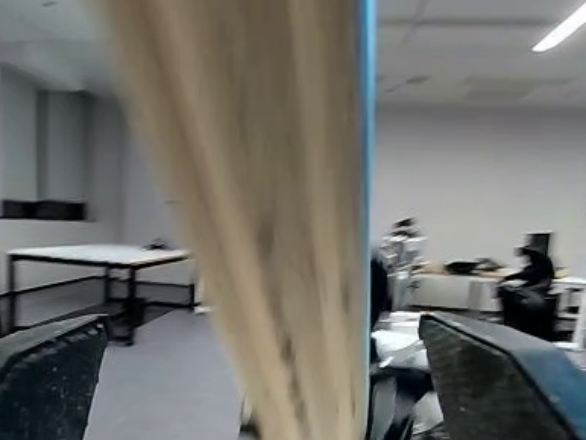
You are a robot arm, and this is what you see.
For this image, is the camera closer to the surface at (519, 337) or not, when compared with the surface at (324, 413)?
yes
In terms of distance from the camera, does the surface at (439, 323) exceed the surface at (23, 431)?
yes
Could you estimate how far the surface at (15, 367) is from the camera?
Estimated at 2.4 inches.
please estimate depth for the surface at (85, 399)
The depth is 3.2 inches.
Find the distance between the surface at (519, 337) and the surface at (324, 413).
They're about 2.6 inches apart.
What's the range from the camera to the surface at (79, 436)?
Close to 3.1 inches.
